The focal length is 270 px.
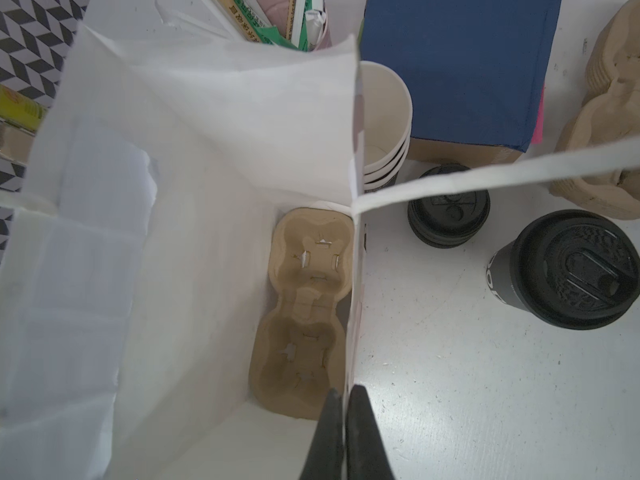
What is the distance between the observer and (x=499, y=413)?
11.44 inches

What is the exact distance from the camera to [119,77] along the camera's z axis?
0.12m

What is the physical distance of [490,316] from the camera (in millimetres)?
308

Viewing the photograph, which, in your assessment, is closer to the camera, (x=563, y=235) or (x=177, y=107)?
(x=177, y=107)

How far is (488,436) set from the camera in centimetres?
28.9

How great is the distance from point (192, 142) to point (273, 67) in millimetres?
79

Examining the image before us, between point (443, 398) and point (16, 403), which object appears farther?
point (443, 398)

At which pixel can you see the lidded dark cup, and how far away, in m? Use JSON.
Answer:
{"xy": [569, 271], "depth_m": 0.204}

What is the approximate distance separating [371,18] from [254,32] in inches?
6.41

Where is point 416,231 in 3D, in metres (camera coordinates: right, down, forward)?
(0.118, -0.009, 0.328)

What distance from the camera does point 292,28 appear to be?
0.29 m

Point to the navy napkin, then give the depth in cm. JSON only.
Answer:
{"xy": [456, 71], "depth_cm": 30.5}

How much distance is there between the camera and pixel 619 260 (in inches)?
7.85

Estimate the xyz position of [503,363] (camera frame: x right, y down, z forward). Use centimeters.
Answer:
(20.6, 13.0, 29.8)

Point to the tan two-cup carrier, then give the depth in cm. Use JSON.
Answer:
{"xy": [303, 316], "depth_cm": 30.3}

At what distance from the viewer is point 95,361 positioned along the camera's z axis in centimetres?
13.4

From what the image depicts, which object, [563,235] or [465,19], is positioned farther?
[465,19]

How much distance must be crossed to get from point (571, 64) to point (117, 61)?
0.48 meters

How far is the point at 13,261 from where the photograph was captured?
0.10 meters

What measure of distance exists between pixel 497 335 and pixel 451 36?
0.33 m
